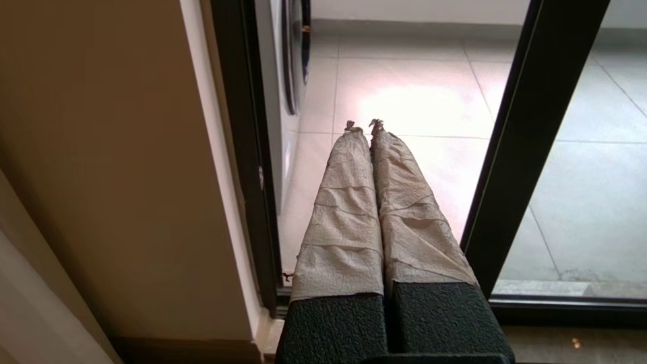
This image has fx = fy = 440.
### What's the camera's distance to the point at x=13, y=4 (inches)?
19

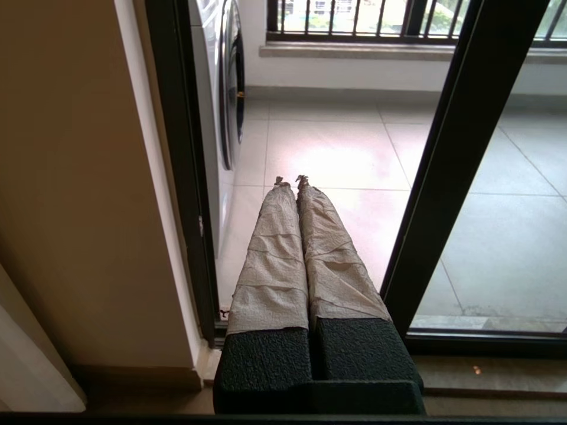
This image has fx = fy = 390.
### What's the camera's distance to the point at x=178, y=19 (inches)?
20

